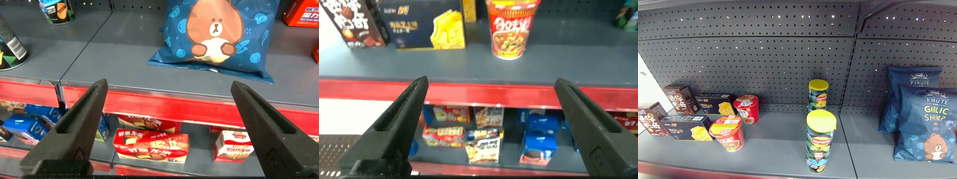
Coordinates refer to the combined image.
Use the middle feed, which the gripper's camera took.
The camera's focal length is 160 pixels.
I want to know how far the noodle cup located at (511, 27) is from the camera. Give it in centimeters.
27.6 cm
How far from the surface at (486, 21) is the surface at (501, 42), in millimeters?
191 mm
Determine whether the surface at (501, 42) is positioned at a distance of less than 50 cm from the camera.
yep
